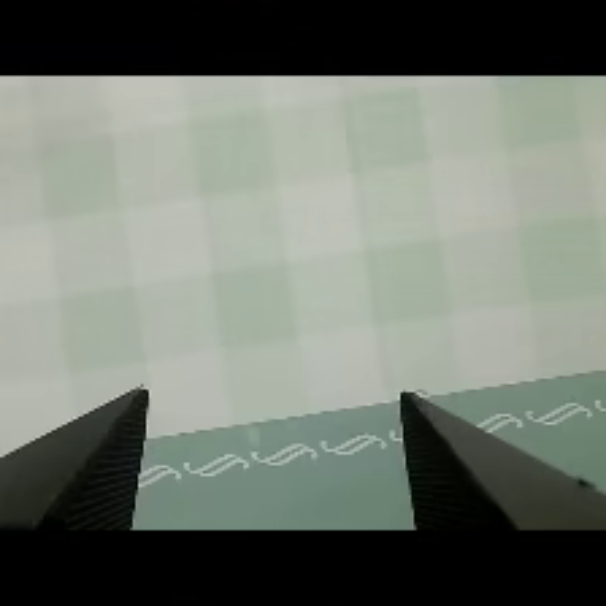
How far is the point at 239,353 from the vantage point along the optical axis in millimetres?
327

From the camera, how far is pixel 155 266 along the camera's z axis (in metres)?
0.328

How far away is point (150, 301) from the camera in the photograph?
0.328 meters

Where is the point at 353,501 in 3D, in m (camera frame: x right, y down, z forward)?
(0.035, 0.095, 0.326)

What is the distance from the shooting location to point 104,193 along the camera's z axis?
1.077 ft

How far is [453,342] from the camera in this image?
327mm

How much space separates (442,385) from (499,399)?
2.9 cm

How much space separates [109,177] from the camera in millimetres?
328

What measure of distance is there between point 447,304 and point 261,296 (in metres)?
0.094

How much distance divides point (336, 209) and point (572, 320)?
13.1cm

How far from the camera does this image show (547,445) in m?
0.327

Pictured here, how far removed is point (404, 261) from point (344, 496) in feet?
0.401

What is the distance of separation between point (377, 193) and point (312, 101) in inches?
2.24

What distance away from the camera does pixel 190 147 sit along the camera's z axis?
32.8 cm

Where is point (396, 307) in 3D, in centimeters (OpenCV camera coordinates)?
(5.7, -0.3, 32.7)

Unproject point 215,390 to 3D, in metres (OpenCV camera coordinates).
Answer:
(-0.034, 0.039, 0.327)

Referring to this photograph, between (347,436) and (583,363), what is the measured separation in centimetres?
12.4

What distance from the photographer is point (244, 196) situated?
328 millimetres
